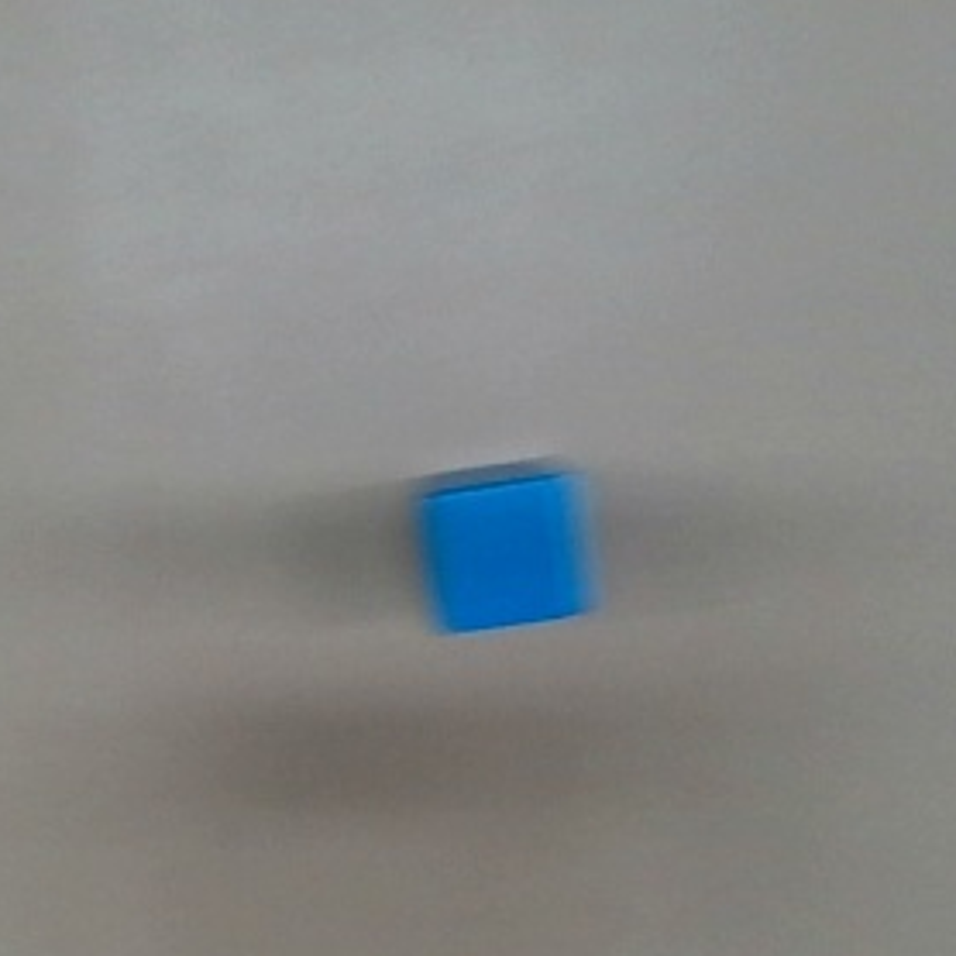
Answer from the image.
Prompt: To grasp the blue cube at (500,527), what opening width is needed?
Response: 0.054 m

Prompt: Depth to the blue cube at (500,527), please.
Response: 0.450 m

